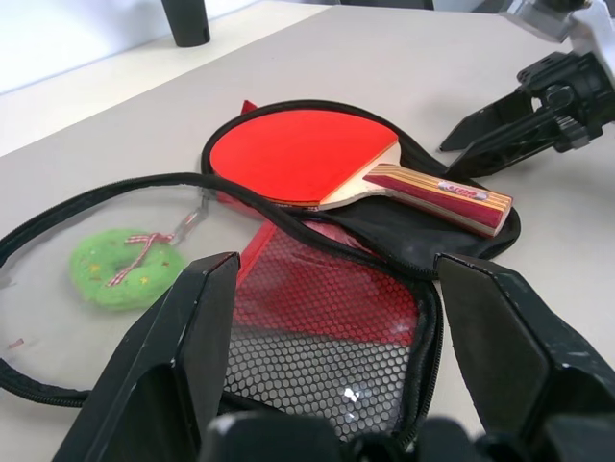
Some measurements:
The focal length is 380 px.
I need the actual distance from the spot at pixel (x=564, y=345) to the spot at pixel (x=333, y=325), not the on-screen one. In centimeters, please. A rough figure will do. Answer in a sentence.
The segment joining the spot at pixel (x=564, y=345) and the spot at pixel (x=333, y=325) has a length of 15 cm.
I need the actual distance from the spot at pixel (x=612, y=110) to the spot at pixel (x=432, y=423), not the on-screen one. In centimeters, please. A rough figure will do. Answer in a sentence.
The segment joining the spot at pixel (x=612, y=110) and the spot at pixel (x=432, y=423) has a length of 26 cm.
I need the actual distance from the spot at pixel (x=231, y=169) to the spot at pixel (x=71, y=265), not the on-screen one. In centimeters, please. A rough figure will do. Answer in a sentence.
The segment joining the spot at pixel (x=231, y=169) and the spot at pixel (x=71, y=265) has a length of 13 cm.
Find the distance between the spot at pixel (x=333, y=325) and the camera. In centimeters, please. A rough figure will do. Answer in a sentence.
The estimated depth of the spot at pixel (x=333, y=325) from the camera is 20 cm.
